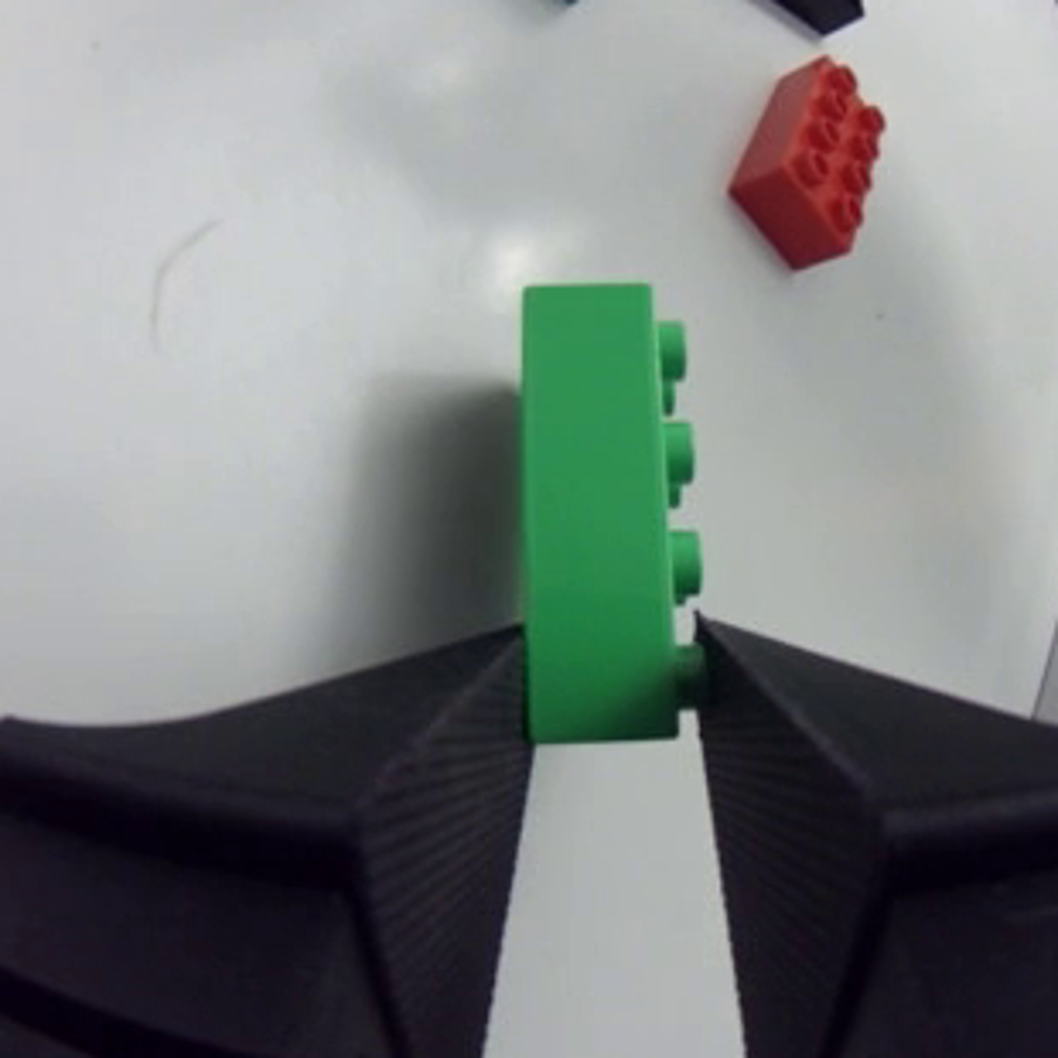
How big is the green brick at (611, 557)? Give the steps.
Actual size ≈ 6.7 cm
Edges: (604, 284), (617, 738)
Size in pixels = √((617 - 604)² + (738 - 284)²) = 454 px
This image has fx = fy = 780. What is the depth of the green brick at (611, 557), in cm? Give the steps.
Distance from the camera = focal length · actual size / size in pixels = 780 · 6.7 / 454 = 11.5 cm
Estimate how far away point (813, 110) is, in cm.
19.7
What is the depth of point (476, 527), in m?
0.133
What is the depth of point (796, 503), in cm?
19.4
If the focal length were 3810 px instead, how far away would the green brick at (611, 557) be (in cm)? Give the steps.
Distance from the camera = focal length · actual size / size in pixels = 3810 · 6.7 / 454 = 56.2 cm
